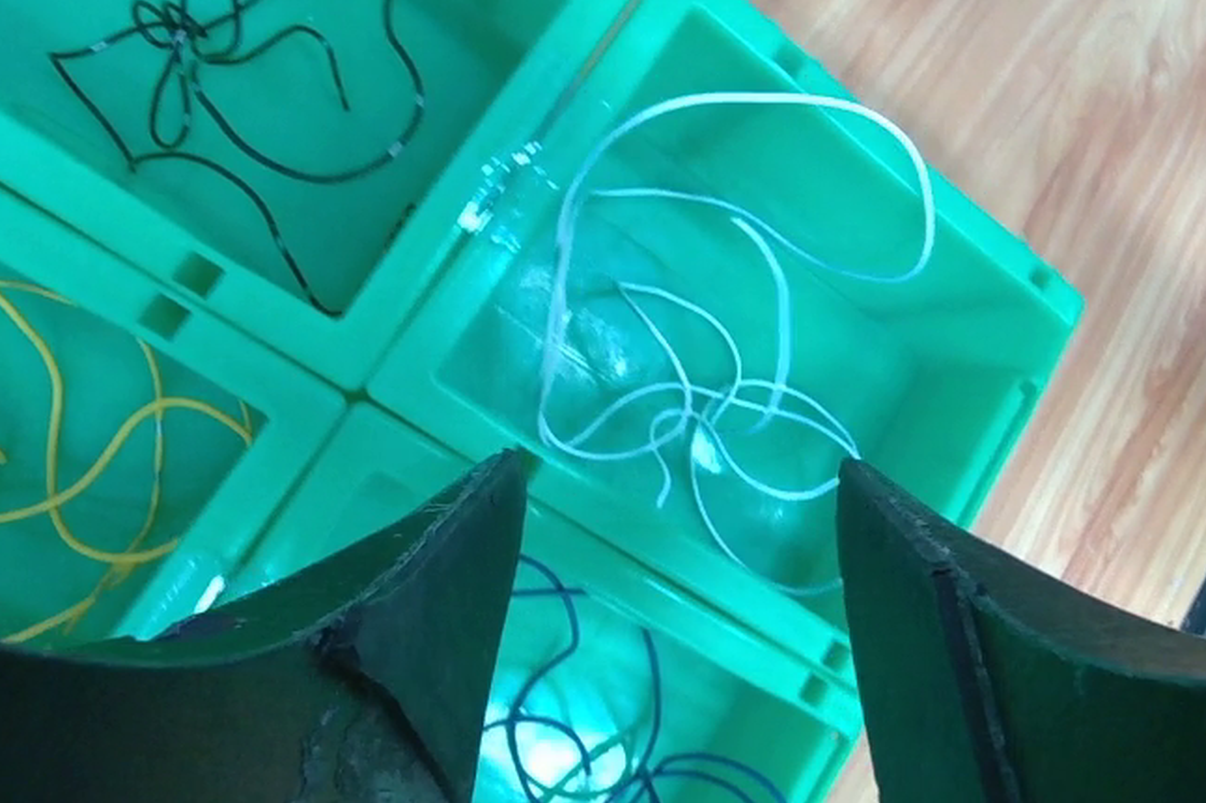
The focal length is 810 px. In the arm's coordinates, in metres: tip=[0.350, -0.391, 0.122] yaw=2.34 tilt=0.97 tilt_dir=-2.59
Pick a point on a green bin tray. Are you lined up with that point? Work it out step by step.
Green bin tray: pixel (925, 355)
Spot straight below the gripper: (577, 450)
Offset right in the picture ~ 0.120 m
Offset up in the picture ~ 0.032 m
Picture right, in the arm's axes = (cos(yaw), sin(yaw)) = (cos(2.34), sin(2.34)) = (-0.696, 0.718)
Picture up, in the arm's axes = (-sin(yaw), cos(yaw)) = (-0.718, -0.696)
Move = offset right * picture right + offset up * picture up = 0.120 * (-0.696, 0.718) + 0.032 * (-0.718, -0.696) = (-0.106, 0.064) m
New position = tip + move = (0.350, -0.391) + (-0.106, 0.064) = (0.244, -0.327) m
Length of the move = sqrt((-0.106)**2 + 0.064**2) = 0.124 m
Lined up (within 0.02 m)? 0.124 >= 0.02, so no
